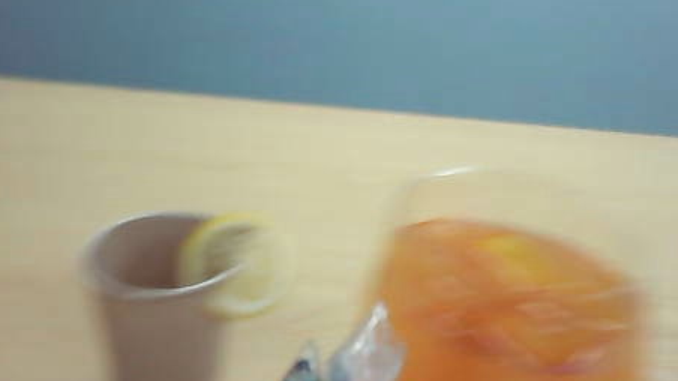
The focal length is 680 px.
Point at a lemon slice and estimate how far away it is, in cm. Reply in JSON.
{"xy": [228, 240], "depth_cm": 33.2}
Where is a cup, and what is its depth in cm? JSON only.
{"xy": [162, 338], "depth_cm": 31.3}
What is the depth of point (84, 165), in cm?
60.5
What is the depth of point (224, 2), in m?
1.80
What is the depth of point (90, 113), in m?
0.72
